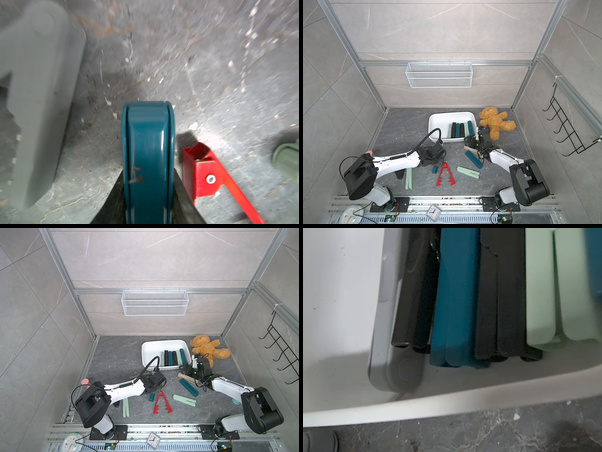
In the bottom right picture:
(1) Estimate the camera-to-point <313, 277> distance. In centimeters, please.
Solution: 34.6 centimeters
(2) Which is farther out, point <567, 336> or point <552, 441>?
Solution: point <552, 441>
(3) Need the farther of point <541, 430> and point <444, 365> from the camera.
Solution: point <444, 365>
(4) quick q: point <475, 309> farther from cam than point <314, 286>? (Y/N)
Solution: N
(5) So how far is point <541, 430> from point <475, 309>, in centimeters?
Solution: 7.6 centimeters
